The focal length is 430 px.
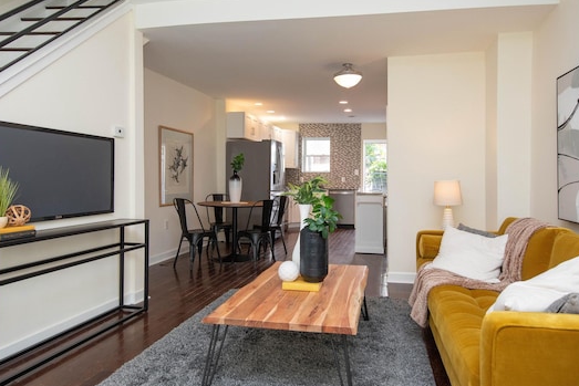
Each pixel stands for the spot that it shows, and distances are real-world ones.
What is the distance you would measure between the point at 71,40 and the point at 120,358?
2265 mm

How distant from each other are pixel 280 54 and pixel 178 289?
274cm

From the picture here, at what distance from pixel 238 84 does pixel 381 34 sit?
2726mm

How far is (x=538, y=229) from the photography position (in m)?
2.85

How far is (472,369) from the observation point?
1665 mm

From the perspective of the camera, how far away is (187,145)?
6.59 metres

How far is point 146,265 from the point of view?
3.69 metres

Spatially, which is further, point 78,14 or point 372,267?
point 372,267

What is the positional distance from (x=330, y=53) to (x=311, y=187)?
2497 mm

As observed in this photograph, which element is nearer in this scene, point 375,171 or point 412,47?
point 412,47

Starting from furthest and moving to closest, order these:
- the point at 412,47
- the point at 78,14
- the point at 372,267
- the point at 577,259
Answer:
1. the point at 372,267
2. the point at 412,47
3. the point at 78,14
4. the point at 577,259

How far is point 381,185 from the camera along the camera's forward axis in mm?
10682

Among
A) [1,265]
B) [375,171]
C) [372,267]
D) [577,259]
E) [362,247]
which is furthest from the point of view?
[375,171]

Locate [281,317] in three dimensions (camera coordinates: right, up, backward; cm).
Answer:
(-4, -60, -205)

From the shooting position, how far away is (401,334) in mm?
3075

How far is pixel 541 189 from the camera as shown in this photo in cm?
371

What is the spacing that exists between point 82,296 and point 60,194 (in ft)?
2.83

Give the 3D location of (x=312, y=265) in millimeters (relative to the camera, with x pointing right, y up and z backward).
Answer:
(139, -442, -2603)

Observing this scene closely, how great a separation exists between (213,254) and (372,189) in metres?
5.54

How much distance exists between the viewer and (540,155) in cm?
373

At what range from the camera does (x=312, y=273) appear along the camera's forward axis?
8.54 feet

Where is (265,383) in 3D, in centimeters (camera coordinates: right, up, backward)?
(-13, -102, -229)

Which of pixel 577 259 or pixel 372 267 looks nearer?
pixel 577 259
